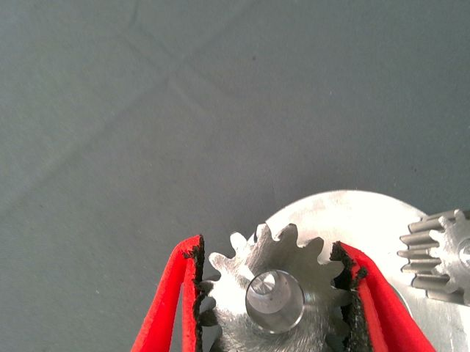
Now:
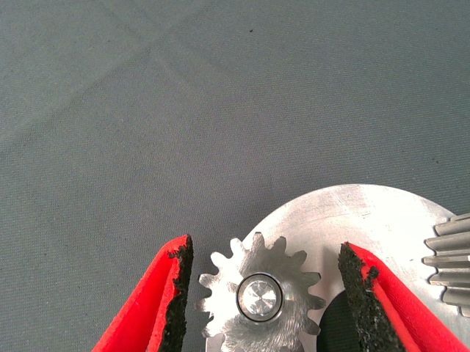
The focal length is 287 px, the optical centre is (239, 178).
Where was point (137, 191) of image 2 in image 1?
[163, 201]
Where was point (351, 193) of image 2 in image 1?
[340, 198]
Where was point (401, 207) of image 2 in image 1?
[381, 210]
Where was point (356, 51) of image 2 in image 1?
[346, 73]
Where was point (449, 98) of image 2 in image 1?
[427, 113]
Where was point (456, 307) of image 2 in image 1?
[423, 291]
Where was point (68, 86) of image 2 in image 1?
[102, 114]
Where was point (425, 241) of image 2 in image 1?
[400, 237]
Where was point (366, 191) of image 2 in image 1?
[352, 196]
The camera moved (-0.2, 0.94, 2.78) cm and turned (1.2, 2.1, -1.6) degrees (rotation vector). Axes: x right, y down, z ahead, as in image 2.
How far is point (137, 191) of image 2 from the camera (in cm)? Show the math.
Same point in image 1: (163, 201)
Lens distortion: small
With the camera's turn undone = (163, 201) rotated by (-1.2, -2.1, 1.6) degrees = (151, 205)
Disparity in x = 151 - 137 = 14 px
Pixels from centre = 151 - 239 = -88 px
Depth = (focal length × move right - pixels from centre × move ahead) / disparity = (287 × (-0.2) - (-88) × 2.78) / 14 = (-57.4 - (-244.64)) / 14 = 187.24 / 14 = 13.4 cm
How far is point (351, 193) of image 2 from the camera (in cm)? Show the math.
Same point in image 1: (340, 198)
Lens distortion: small
With the camera's turn undone = (340, 198) rotated by (-1.2, -2.1, 1.6) degrees = (328, 206)
Disparity in x = 328 - 351 = -23 px
Pixels from centre = 328 - 239 = 89 px
Depth = (focal length × move right - pixels from centre × move ahead) / disparity = (287 × (-0.2) - 89 × 2.78) / (-23) = (-57.4 - 247.42) / (-23) = -304.82 / (-23) = 13.3 cm
